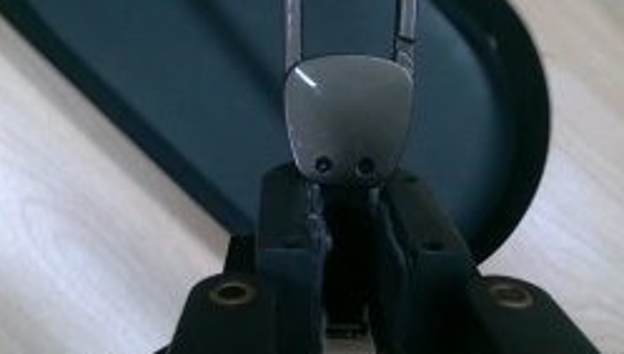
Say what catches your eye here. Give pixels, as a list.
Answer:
- metal carabiner key clip (349, 79)

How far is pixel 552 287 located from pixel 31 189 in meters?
0.248

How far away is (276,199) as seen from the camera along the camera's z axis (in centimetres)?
9.2

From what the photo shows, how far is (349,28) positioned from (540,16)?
0.312 ft

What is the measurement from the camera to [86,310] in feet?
0.790

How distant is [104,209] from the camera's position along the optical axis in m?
0.243

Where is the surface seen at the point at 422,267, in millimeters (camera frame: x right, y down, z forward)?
(15, 13, 77)

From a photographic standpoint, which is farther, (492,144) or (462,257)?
(492,144)

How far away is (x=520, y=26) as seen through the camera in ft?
0.782

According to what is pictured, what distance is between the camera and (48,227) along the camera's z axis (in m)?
0.240

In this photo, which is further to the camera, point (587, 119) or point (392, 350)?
point (587, 119)

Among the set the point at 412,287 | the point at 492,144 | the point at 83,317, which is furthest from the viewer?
the point at 492,144

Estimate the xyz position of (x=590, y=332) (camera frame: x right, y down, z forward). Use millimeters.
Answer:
(135, 76, 266)

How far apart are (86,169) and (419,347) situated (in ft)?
0.669

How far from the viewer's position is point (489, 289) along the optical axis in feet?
0.244

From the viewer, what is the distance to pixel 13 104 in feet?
0.790

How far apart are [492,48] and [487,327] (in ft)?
0.719

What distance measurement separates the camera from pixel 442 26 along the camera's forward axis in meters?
0.262
